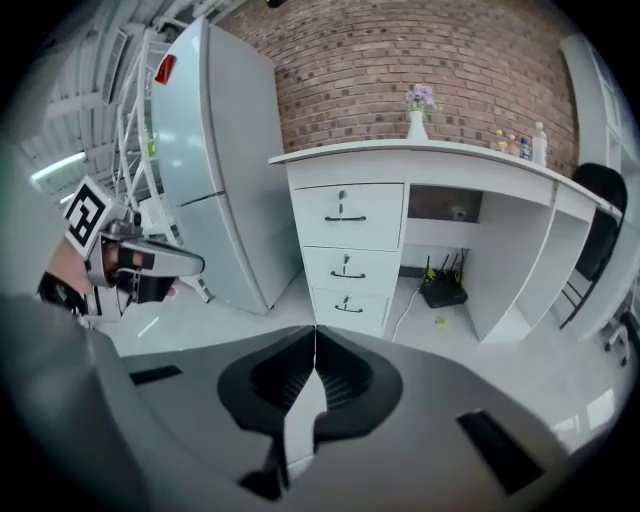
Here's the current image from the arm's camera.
Which one is less deep in the scene, the router at (x=445, y=292) or the drawers at (x=349, y=255)?
(A) the router
(B) the drawers
(B)

Is pixel (x=394, y=128) or is the tall grey fridge at (x=216, y=160) the farther one from the camera?
(A) the tall grey fridge at (x=216, y=160)
(B) pixel (x=394, y=128)
(B)

Give me the depth of pixel (x=241, y=163).
(A) 32.0 centimeters
(B) 55.1 centimeters
(B)

What's the 3D distance the router at (x=445, y=292) to the drawers at (x=349, y=255)?
(A) 34.7 centimeters
(B) 16.5 centimeters
(C) 73.0 centimeters
(C)

If I'm looking through this camera, how far away is pixel (x=397, y=258)?
(A) 26.6 centimeters
(B) 103.8 centimeters
(C) 65.9 centimeters
(D) 41.9 centimeters
(D)

